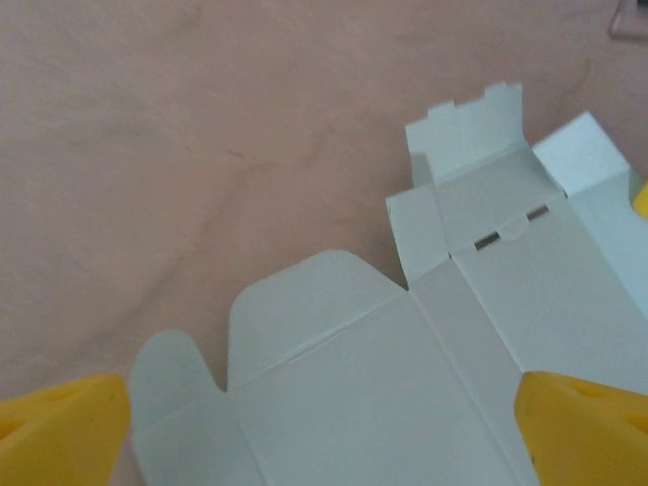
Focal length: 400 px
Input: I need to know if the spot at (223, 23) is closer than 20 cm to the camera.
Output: no
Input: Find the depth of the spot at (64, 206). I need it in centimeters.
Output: From the viewpoint of this photo, the spot at (64, 206) is 21.3 cm away.
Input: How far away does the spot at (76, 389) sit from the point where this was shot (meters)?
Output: Relative to the camera, the spot at (76, 389) sits at a depth of 0.081 m.
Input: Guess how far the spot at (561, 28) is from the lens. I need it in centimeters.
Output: The estimated depth of the spot at (561, 28) from the camera is 38.5 cm.
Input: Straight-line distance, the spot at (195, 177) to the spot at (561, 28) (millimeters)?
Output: A straight line from the spot at (195, 177) to the spot at (561, 28) would be 385 mm long.
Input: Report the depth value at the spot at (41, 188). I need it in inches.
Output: The spot at (41, 188) appears at a camera distance of 8.4 in.
